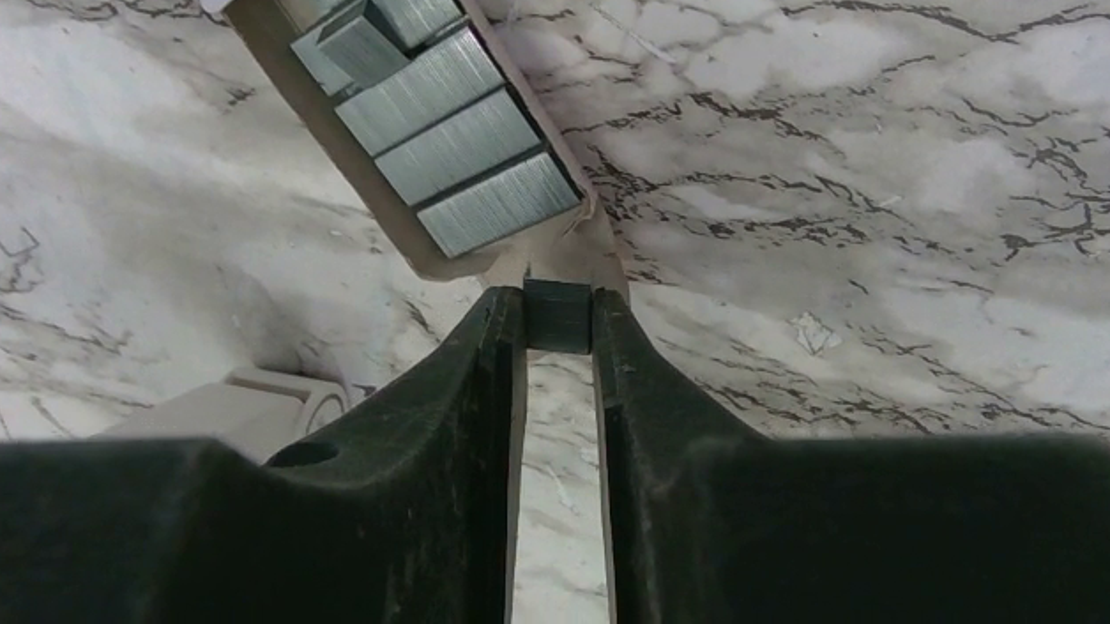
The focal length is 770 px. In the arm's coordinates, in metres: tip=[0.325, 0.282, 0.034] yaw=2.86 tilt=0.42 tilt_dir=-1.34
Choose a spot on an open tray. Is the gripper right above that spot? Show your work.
Open tray: at (527, 248)
Going straight down, the gripper lands at: (559, 301)
Offset right in the image: about -0.008 m
Offset up in the image: about 0.004 m
Image right, in the arm's axes = (cos(yaw), sin(yaw)) = (cos(2.86), sin(2.86)) = (-0.961, 0.278)
Image up, in the arm's axes = (-sin(yaw), cos(yaw)) = (-0.278, -0.961)
Move = offset right * image right + offset up * image up = -0.008 * (-0.961, 0.278) + 0.004 * (-0.278, -0.961) = (0.007, -0.006) m
Goal = tip + move = (0.325, 0.282) + (0.007, -0.006) = (0.332, 0.276) m
Length of the move = sqrt(0.007^2 + (-0.006)^2) = 0.009 m
Lined up (within 0.02 m)? 0.009 < 0.02, so yes
